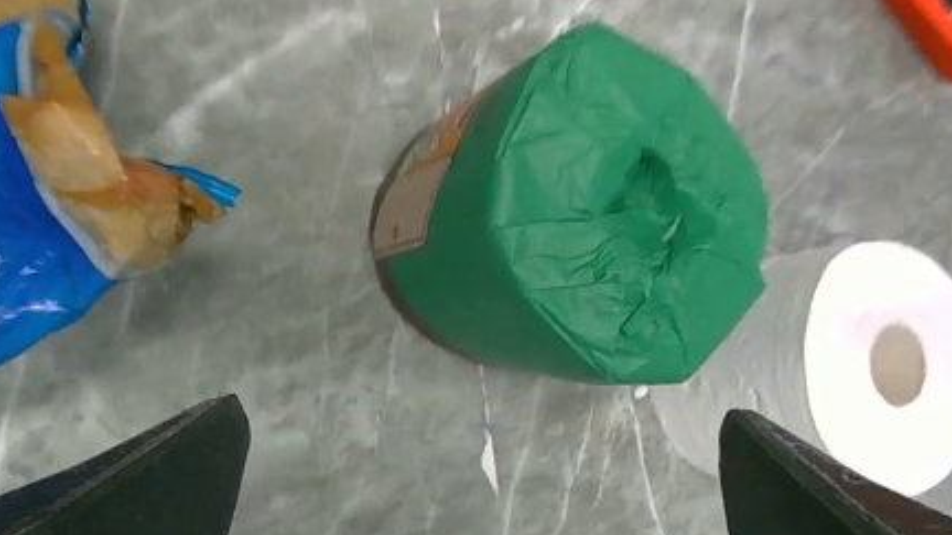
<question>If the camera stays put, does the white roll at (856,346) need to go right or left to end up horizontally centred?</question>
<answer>left</answer>
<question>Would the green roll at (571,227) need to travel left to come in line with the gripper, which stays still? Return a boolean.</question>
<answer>True</answer>
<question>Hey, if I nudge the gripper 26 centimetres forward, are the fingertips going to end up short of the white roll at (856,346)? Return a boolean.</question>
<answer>False</answer>
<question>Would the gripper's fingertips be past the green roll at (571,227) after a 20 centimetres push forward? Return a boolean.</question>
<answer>True</answer>
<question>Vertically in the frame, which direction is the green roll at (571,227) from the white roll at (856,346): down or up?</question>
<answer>up</answer>
